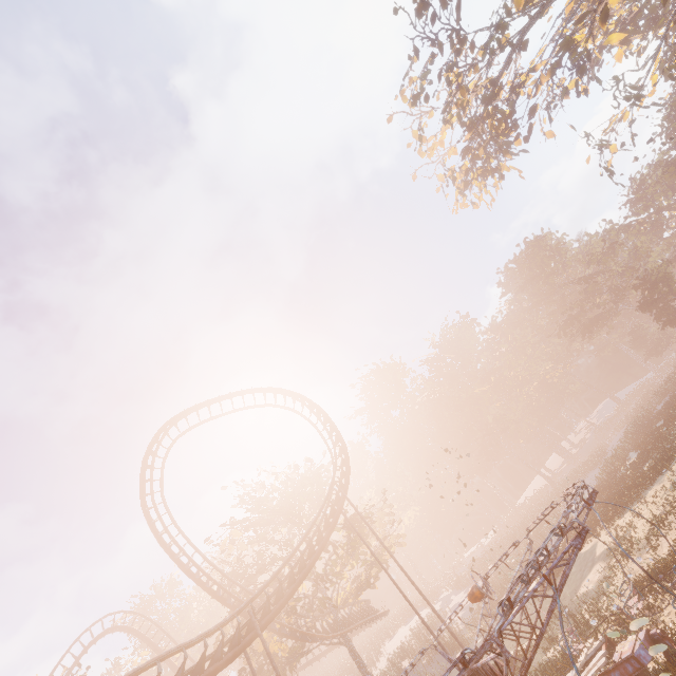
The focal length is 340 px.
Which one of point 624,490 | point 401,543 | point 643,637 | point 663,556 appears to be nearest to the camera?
point 643,637

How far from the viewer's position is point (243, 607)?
14742 millimetres

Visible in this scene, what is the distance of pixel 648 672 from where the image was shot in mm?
8648

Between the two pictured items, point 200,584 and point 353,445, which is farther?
point 353,445

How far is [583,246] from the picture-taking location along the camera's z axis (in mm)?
57469

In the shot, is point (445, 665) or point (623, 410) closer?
point (445, 665)

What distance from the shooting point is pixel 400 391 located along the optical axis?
7400 centimetres

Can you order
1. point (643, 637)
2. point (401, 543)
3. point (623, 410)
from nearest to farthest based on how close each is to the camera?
point (643, 637) → point (401, 543) → point (623, 410)

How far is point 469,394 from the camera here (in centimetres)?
6262

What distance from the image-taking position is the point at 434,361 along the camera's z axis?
71562 mm

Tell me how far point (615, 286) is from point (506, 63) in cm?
3823

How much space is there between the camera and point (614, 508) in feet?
67.1

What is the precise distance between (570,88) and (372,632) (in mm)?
79152

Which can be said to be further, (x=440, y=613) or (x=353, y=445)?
(x=353, y=445)

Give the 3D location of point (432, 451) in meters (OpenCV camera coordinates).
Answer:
(17.82, 21.41, 63.72)

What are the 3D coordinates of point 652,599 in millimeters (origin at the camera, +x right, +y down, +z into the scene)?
(10982, 9136, 11812)

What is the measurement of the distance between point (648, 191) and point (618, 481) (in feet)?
156

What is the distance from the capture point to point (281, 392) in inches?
1021

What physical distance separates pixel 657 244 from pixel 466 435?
1718 inches

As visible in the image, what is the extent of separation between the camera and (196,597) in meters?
59.5

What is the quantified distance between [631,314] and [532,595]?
78604 mm

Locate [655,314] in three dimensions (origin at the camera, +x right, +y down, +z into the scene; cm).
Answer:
(3480, -261, 3706)

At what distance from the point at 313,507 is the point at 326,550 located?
852 cm
